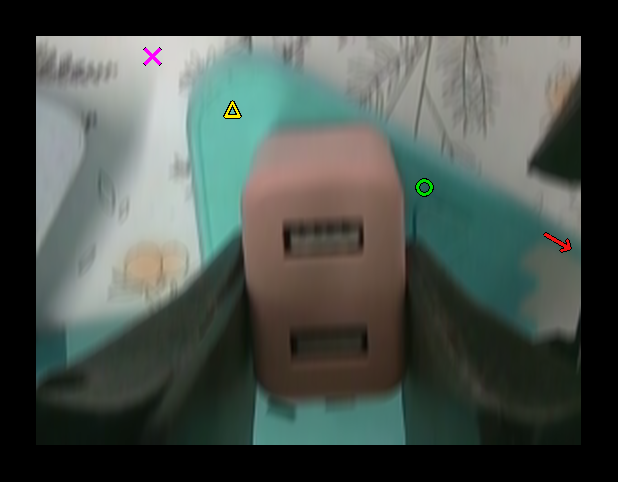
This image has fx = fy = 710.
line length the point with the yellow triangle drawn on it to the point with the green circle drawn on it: 4.7 cm.
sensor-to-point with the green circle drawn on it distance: 16.0 cm.
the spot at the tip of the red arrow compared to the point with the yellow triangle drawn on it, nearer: The point with the yellow triangle drawn on it.
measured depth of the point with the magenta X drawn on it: 17.3 cm.
